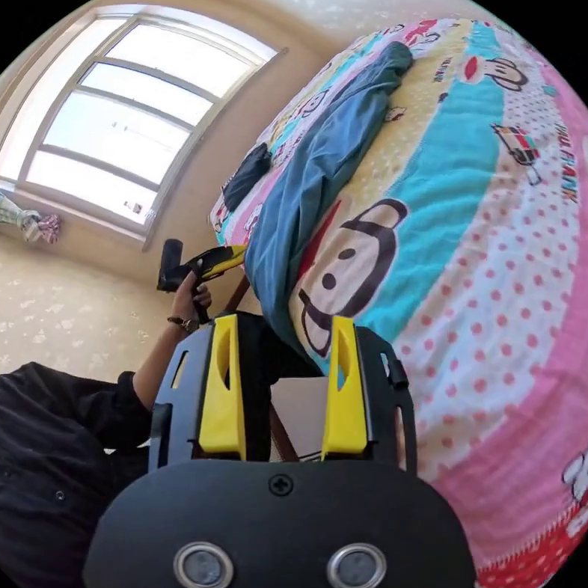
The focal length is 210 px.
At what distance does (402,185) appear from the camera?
214 millimetres

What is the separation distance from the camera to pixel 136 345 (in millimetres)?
798

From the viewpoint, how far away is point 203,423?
0.06 meters

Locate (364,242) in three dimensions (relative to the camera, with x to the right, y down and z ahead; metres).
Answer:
(0.077, -0.057, 0.220)

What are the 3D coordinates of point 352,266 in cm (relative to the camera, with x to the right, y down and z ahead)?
(6.2, -3.0, 21.9)

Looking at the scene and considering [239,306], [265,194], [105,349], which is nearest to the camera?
[265,194]

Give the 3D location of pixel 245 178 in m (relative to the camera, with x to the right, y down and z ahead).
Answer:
(-0.152, -0.388, 0.634)

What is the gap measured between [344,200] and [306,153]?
8.96 inches

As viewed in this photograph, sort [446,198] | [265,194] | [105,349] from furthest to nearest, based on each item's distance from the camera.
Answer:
[105,349] > [265,194] > [446,198]

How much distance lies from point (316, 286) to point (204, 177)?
1.40 metres

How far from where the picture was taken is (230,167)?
4.125 feet

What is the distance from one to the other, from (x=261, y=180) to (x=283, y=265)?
0.45 m

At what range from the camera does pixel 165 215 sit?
4.013 feet

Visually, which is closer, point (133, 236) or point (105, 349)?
point (105, 349)

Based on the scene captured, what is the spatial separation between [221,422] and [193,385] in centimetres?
2.0

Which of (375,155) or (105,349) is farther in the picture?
(105,349)

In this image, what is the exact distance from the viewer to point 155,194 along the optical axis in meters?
1.25

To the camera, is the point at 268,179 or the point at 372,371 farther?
the point at 268,179

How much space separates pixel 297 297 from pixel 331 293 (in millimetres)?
57

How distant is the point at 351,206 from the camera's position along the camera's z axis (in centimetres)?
26.0

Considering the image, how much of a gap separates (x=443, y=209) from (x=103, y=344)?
1.14 meters

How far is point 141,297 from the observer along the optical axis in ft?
3.82

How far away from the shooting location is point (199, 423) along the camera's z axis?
2.24 inches
